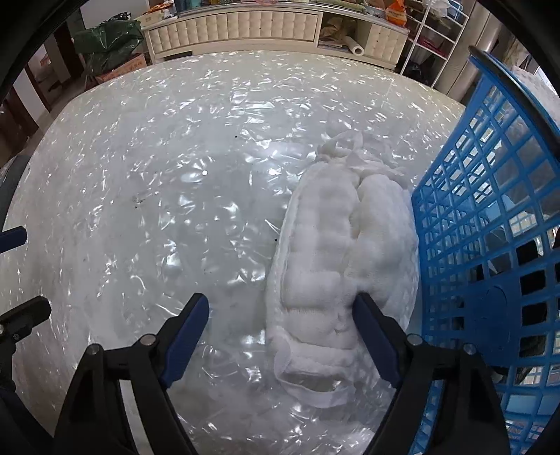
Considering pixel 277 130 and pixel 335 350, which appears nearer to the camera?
pixel 335 350

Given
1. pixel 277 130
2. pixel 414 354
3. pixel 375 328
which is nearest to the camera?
pixel 414 354

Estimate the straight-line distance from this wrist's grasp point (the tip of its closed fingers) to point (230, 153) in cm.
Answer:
10.6

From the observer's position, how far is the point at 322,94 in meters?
0.181

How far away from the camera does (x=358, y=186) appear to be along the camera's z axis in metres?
0.114

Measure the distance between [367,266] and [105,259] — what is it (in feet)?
0.533

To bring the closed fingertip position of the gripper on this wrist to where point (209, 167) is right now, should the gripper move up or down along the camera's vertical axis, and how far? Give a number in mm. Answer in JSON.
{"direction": "up", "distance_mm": 86}

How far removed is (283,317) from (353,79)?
0.270 m

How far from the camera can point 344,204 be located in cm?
10.8

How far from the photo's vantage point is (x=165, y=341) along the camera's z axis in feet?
0.217

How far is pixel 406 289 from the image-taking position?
9.8cm

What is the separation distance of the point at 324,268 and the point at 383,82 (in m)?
0.275

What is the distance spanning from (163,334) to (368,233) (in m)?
0.103

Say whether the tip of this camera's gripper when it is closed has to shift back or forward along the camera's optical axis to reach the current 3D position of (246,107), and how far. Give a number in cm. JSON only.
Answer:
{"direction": "forward", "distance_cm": 3.6}

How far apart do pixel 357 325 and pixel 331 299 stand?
0.020m

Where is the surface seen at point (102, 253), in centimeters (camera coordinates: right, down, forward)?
(-12.5, 1.1, 11.1)

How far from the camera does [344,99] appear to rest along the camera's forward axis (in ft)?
0.592

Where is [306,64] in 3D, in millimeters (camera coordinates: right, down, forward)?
(32, -220, 206)

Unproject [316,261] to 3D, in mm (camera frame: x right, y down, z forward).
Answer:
(17, 11, 100)

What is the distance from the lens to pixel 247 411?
87 mm

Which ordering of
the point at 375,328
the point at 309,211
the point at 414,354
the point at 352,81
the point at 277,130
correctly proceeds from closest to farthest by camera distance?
the point at 414,354
the point at 375,328
the point at 309,211
the point at 277,130
the point at 352,81

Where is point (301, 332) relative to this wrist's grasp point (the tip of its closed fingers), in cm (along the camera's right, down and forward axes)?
(0.8, 0.7, -3.8)

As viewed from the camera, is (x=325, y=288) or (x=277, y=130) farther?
(x=277, y=130)

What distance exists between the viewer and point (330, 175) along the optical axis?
11.7 centimetres

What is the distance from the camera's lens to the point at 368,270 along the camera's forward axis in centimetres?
9.5

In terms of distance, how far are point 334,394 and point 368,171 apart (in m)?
0.127

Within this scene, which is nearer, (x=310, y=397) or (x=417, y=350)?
(x=417, y=350)
